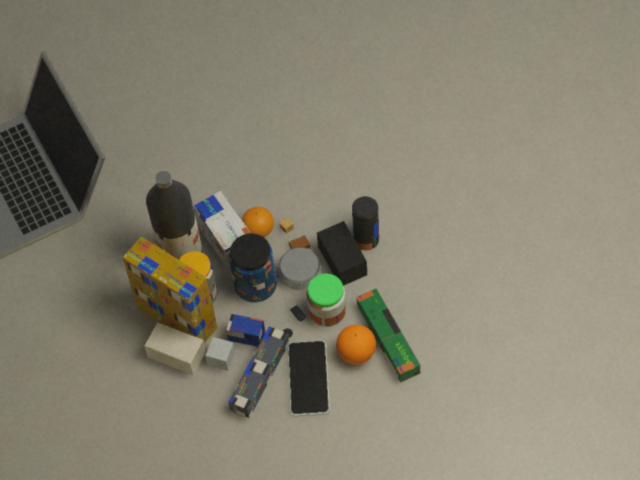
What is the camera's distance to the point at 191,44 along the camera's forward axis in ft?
12.341

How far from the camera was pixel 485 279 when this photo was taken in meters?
3.424

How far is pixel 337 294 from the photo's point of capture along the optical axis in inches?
130.46

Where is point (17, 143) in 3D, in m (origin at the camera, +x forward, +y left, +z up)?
(3.632, 0.651, 0.208)

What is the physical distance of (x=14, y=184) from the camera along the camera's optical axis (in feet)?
11.741

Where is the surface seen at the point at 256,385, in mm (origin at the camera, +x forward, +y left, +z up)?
(3282, 123, -283)

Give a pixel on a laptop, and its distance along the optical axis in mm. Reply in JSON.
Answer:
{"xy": [45, 164], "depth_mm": 3601}

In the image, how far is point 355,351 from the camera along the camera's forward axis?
3.285m

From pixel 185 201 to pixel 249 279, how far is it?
20.6cm

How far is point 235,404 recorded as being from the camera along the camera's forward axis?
326.4cm

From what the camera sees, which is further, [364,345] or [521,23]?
[521,23]

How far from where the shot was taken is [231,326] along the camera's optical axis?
10.957 ft

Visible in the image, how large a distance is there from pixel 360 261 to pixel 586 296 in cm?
46.0

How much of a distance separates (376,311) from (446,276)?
0.178m

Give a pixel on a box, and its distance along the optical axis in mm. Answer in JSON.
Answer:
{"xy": [259, 372], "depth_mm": 3296}

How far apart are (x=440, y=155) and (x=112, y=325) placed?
0.780 meters

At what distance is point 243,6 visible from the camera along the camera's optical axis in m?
3.809

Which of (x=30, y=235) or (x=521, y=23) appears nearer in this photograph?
(x=30, y=235)

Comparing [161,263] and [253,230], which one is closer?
[161,263]
